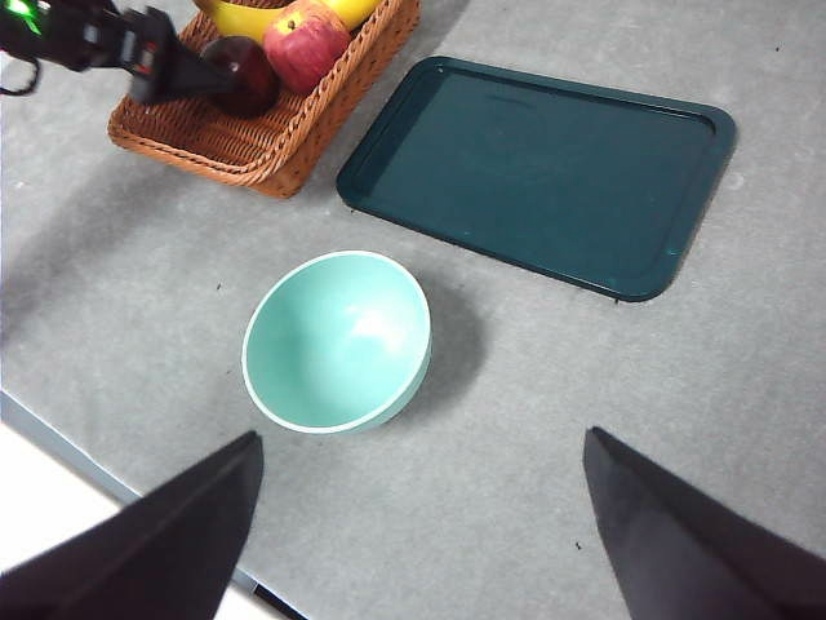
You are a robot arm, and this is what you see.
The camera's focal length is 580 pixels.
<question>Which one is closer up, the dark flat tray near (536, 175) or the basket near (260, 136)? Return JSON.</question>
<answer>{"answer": "dark flat tray"}</answer>
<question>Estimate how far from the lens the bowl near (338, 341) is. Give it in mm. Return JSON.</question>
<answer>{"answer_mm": 410}</answer>
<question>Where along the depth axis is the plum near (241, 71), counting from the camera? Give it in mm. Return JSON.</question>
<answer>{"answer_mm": 484}</answer>
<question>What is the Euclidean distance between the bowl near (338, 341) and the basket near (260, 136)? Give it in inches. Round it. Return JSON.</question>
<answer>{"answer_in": 9}</answer>
